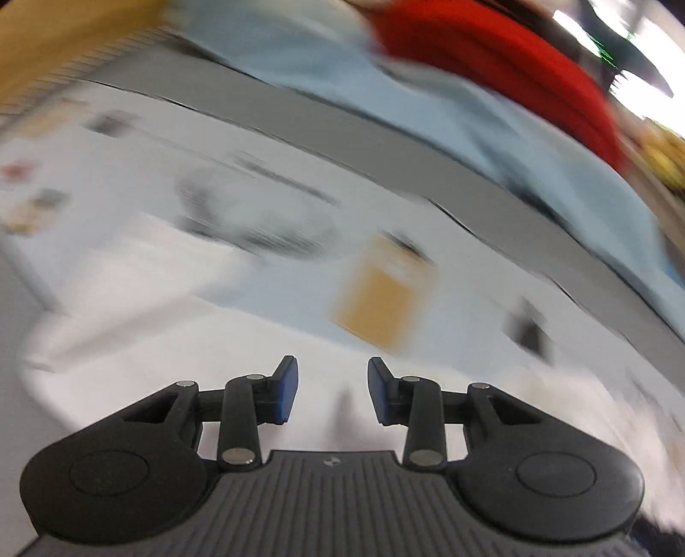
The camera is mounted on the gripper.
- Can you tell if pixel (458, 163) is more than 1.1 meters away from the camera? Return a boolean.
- False
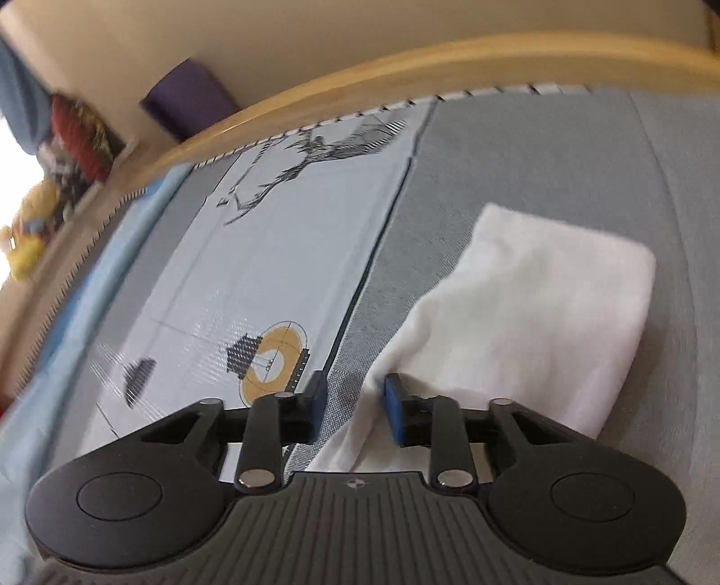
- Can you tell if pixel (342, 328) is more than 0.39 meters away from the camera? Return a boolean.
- False
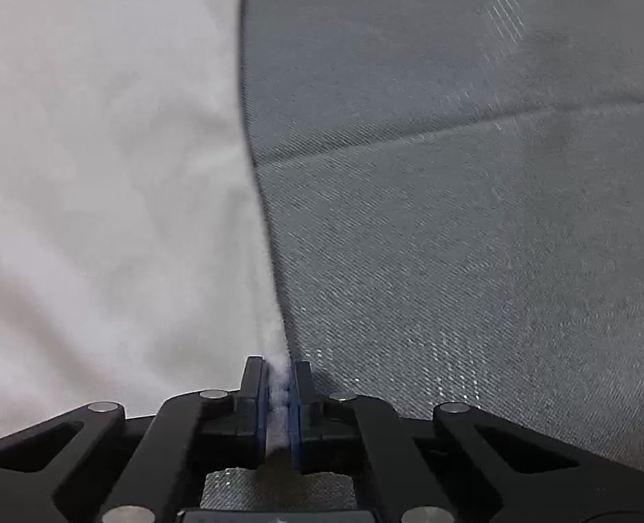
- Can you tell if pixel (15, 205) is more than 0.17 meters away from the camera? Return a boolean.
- True
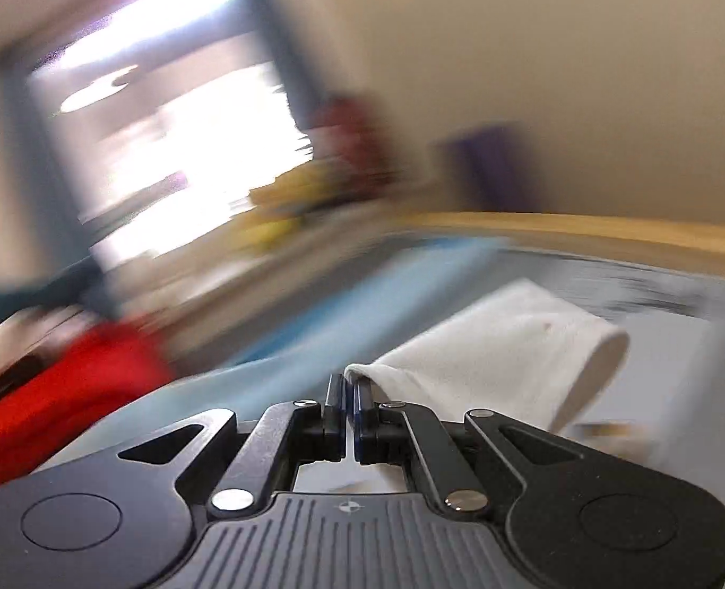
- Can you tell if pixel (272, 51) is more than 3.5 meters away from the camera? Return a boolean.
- False
